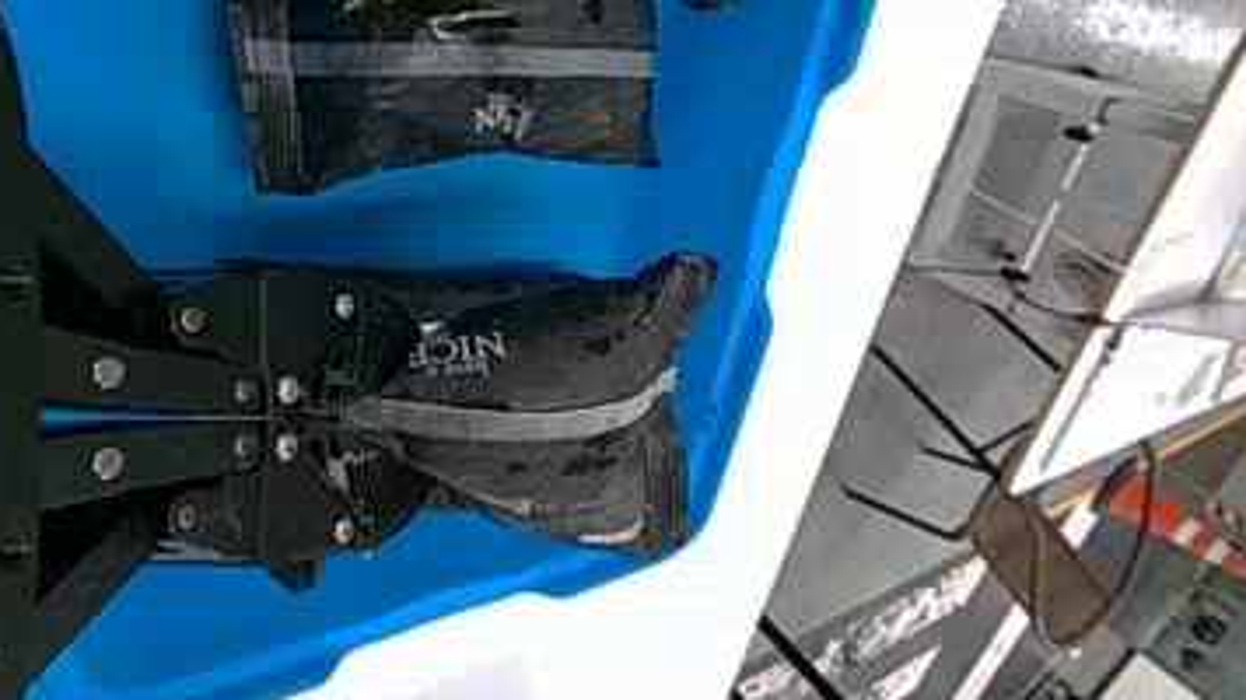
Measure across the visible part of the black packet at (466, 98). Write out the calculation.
Real size ≈ 12.0 cm
Endpoints: (243, 98), (649, 98)
Size in pixels = 649 − 243 = 406 px
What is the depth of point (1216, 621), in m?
8.994
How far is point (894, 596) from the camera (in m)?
3.221
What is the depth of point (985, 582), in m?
4.005
